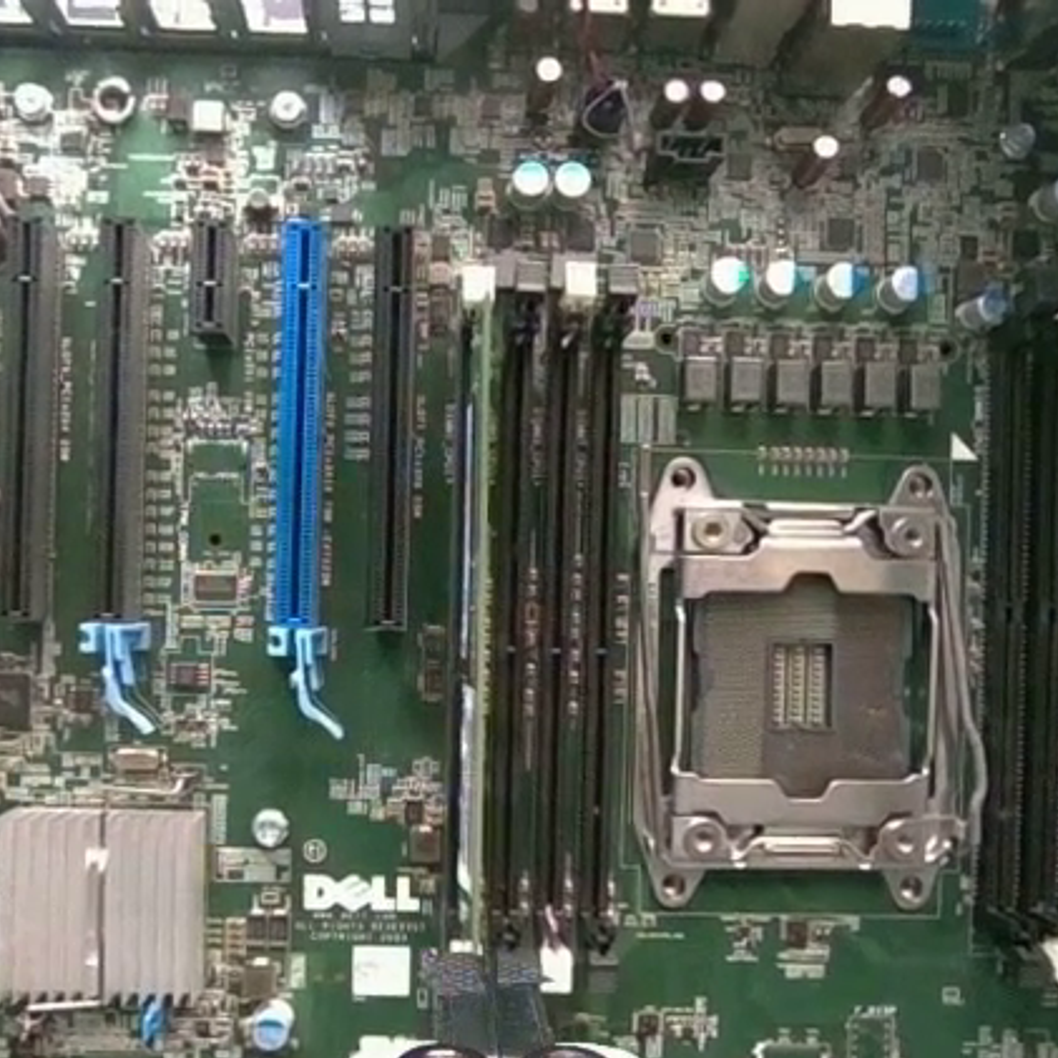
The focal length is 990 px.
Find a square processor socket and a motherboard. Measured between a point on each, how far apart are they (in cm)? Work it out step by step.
Square processor socket: at (807, 740), depth ≈ 22.9 cm
Motherboard: at (546, 496), depth ≈ 22.8 cm
Offset across the image ≈ 8.3 cm
Depth offset = 22.9 − 22.8 = 0.1 cm
Straight-line distance = √(offset across the image² + depth offset²) = √(8.3² + 0.1²) = 8.3 cm
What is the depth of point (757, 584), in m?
0.222
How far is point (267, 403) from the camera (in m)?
0.229
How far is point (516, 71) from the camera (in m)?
0.230
